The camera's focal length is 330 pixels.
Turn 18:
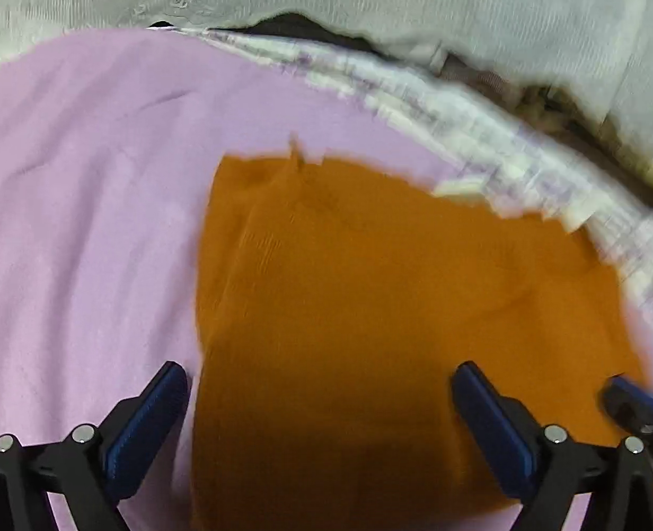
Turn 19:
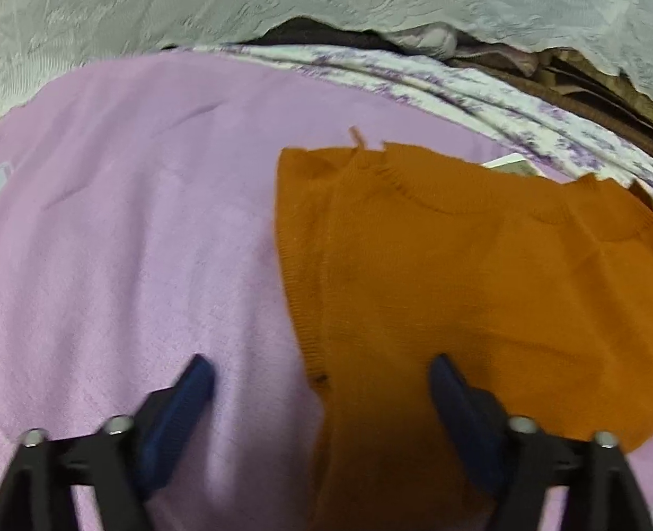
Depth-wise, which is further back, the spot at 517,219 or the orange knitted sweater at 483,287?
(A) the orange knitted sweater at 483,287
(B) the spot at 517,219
(B)
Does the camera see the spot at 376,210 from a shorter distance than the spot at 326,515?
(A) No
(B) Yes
(A)
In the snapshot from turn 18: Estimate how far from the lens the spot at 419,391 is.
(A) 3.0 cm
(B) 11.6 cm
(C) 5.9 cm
(B)
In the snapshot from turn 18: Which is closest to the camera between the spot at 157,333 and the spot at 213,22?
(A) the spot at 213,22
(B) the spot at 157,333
(B)
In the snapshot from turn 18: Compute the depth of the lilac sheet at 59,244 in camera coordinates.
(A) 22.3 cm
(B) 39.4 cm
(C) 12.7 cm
(C)
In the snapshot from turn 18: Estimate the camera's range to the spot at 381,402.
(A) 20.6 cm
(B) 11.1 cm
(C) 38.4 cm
(B)
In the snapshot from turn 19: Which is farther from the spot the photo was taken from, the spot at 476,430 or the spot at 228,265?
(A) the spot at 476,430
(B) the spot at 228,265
(B)
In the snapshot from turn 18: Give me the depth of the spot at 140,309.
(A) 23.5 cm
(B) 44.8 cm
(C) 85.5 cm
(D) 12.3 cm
(D)
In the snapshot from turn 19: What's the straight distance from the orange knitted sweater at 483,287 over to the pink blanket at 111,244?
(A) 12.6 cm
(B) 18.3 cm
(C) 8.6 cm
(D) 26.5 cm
(B)
